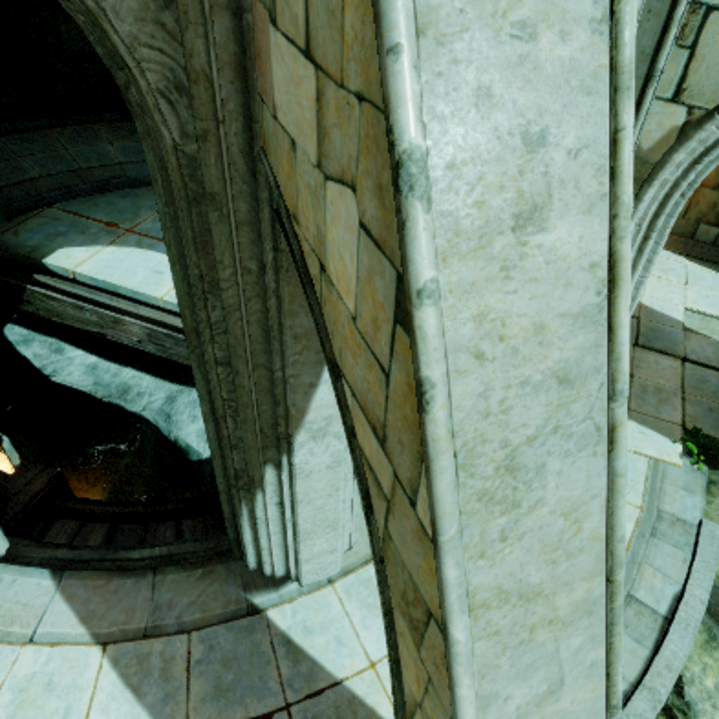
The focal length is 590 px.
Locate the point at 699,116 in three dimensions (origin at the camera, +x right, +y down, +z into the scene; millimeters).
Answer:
(3119, -2222, 5035)

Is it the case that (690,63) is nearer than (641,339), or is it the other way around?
(690,63)

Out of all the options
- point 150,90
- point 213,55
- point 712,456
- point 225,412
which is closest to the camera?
point 213,55

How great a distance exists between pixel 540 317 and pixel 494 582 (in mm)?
939

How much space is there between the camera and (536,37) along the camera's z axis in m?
1.56

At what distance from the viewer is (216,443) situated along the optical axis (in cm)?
506

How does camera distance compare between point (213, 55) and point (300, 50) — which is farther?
point (213, 55)

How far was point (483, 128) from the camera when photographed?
1569mm

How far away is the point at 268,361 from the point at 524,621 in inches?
100

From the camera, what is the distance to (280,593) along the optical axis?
19.9ft

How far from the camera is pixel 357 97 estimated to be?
5.91 feet

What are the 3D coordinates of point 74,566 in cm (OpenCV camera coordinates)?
(-280, 209, 627)

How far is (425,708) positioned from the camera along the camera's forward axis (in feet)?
8.70

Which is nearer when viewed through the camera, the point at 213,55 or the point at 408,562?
the point at 408,562

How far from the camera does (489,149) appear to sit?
159cm

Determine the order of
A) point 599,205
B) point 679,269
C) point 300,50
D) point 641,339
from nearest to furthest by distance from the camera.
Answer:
1. point 599,205
2. point 300,50
3. point 641,339
4. point 679,269

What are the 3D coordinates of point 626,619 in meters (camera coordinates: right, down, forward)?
(2.87, 2.78, 5.83)

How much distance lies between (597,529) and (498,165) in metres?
1.39

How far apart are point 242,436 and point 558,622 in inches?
120

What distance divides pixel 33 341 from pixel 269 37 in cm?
1031

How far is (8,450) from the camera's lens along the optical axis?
17.8m

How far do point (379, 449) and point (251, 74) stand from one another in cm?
182

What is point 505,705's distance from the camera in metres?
2.15
